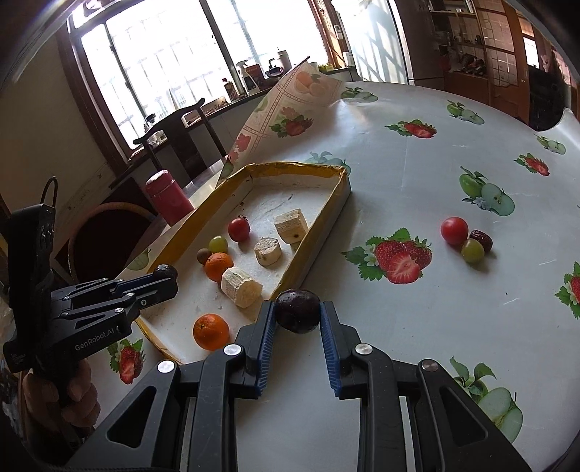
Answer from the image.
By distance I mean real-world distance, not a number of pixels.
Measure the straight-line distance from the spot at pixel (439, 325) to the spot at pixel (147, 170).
138.2 centimetres
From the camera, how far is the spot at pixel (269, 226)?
29.8 centimetres
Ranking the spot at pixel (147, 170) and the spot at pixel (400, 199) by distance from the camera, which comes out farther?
the spot at pixel (147, 170)
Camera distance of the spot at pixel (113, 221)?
98.7 centimetres
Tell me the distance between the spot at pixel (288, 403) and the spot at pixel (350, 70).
199.1 centimetres
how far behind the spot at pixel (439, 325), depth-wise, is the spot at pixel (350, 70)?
117.9 centimetres
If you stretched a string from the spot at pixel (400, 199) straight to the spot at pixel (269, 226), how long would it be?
17.4 centimetres
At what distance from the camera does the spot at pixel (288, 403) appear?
14.3 centimetres
